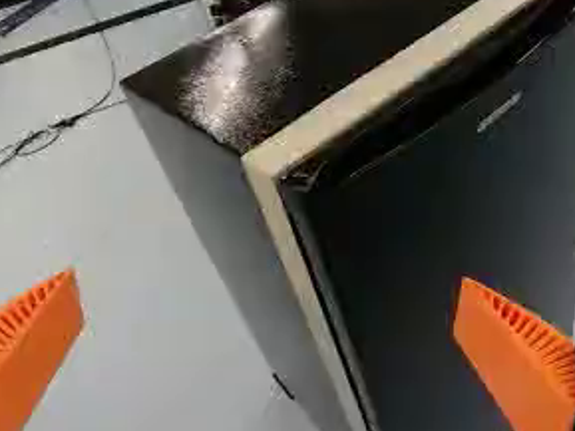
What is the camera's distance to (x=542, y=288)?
72.8cm

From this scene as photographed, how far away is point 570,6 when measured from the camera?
48.5cm

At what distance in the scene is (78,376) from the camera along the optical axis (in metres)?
1.298

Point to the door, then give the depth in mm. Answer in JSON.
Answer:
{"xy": [418, 231], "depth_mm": 467}

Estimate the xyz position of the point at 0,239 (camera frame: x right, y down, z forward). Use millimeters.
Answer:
(-1193, 99, 1953)

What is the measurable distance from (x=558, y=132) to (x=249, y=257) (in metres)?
0.397

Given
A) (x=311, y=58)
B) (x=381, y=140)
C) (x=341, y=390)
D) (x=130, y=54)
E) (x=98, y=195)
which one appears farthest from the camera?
(x=130, y=54)

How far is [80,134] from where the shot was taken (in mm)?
2549

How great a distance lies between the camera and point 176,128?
0.538m

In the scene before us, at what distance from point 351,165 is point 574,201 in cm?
44.9

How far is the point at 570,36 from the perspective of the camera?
1.603ft

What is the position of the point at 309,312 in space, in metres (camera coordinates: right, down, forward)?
(0.023, 0.107, 0.537)

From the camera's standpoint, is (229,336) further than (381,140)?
Yes

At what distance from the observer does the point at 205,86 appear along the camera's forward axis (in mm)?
558

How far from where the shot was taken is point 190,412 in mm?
1133

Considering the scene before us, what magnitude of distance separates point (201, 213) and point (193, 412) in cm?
64.7

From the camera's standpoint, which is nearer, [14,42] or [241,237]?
[241,237]

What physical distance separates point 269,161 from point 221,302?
101.4 centimetres
